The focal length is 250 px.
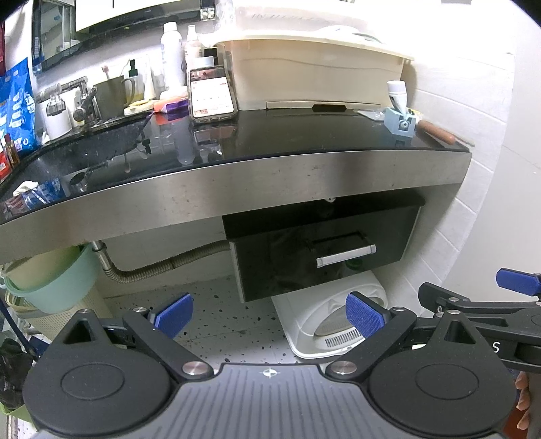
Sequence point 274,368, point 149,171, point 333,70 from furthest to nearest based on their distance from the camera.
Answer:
point 333,70 → point 149,171 → point 274,368

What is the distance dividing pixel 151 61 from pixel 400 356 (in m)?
0.777

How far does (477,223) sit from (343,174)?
33.3 cm

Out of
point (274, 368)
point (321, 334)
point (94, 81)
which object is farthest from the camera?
point (321, 334)

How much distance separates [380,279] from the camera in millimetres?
774

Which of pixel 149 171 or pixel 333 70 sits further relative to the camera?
pixel 333 70

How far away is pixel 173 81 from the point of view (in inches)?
21.19

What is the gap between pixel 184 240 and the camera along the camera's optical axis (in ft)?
3.027

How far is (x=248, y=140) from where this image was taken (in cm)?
31.4

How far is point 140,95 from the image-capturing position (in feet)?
1.810

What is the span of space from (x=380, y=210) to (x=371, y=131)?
0.189 metres

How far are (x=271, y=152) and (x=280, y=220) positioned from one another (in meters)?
0.196

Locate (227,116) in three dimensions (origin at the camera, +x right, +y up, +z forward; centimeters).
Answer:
(-7.3, 19.9, 38.5)

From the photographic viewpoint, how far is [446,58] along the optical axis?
327 mm

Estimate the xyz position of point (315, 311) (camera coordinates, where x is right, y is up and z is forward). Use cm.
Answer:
(11.7, -20.2, 63.8)

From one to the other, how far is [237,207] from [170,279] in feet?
2.892

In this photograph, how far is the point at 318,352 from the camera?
70.9 centimetres

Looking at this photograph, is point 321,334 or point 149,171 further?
point 321,334

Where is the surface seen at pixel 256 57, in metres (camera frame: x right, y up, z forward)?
(-0.025, 0.315, 0.366)

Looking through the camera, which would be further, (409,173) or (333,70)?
(333,70)

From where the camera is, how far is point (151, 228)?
0.955 ft

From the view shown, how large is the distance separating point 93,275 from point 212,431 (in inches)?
29.40

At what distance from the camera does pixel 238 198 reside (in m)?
0.301
